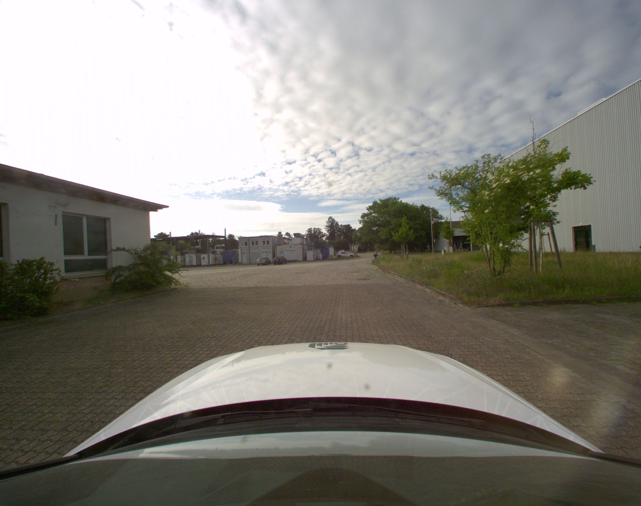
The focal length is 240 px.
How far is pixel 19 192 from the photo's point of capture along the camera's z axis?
7187 mm

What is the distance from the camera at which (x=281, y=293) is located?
29.8 feet

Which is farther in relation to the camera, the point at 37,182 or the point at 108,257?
the point at 108,257

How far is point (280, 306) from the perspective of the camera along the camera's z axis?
691 centimetres

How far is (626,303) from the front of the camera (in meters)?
5.28

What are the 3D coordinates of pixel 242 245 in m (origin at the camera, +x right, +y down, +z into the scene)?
(-18.48, -1.39, 53.63)

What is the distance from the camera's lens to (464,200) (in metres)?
7.55

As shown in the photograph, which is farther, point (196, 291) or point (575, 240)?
point (575, 240)

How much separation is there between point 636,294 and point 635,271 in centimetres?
205

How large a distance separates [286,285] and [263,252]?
41.9 metres

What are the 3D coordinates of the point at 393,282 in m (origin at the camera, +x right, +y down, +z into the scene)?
(3.14, 1.39, 10.99)

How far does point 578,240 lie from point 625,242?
4641 mm

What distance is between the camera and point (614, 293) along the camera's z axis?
5.70 meters

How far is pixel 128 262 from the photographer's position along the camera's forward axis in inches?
421

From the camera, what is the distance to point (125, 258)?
10.6 m

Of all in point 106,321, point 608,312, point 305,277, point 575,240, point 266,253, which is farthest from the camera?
point 266,253

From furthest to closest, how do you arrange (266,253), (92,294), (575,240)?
(266,253) > (575,240) > (92,294)

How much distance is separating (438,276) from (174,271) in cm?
1156

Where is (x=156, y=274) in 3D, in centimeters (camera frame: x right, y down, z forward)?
(-754, 102, 1076)

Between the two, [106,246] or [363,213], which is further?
[363,213]

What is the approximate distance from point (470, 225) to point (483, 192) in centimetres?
140

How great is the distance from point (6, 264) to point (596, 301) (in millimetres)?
14261

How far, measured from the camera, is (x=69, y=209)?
334 inches
